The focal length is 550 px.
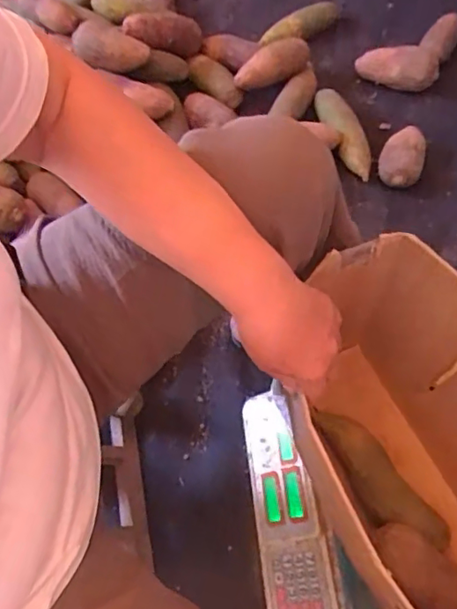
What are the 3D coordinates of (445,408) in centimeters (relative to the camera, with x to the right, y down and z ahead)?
(24.2, 11.6, 62.5)

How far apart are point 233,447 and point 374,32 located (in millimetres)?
848

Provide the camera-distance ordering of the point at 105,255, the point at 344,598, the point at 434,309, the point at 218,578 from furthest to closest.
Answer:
the point at 218,578 > the point at 344,598 > the point at 434,309 > the point at 105,255

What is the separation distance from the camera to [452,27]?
1.042m

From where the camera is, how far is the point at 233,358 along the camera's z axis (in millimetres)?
828

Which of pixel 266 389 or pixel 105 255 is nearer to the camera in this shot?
pixel 105 255

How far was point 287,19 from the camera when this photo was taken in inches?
41.23

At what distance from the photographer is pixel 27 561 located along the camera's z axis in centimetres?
34.0

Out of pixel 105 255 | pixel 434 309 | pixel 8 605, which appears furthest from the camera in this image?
pixel 434 309

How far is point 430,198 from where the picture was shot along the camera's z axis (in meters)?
0.981

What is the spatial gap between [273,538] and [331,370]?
356 mm

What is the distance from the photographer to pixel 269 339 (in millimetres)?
406

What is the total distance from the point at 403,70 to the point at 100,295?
84.1cm

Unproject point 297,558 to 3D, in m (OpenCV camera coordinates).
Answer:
(0.083, 0.310, 0.680)

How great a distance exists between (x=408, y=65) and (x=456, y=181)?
0.244 metres

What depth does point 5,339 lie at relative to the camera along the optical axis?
1.018 feet

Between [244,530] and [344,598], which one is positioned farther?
[244,530]

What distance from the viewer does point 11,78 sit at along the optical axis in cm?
31.2

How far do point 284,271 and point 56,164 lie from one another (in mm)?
178

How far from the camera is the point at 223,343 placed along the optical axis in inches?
33.82

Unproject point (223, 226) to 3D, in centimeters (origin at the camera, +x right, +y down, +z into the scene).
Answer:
(-0.4, -5.4, 38.1)

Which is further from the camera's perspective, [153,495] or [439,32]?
[439,32]

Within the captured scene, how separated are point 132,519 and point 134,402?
153mm
